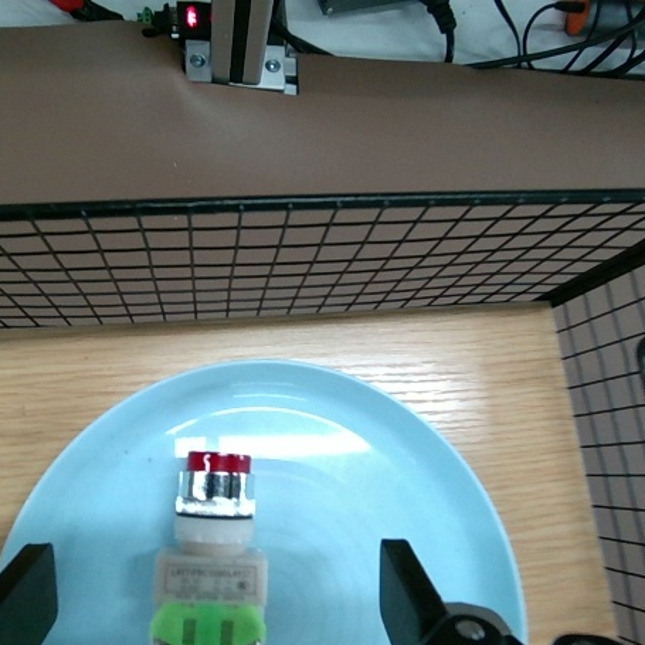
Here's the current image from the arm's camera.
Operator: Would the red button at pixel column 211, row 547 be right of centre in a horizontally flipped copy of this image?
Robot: yes
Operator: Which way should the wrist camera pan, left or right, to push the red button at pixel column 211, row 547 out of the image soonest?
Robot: right
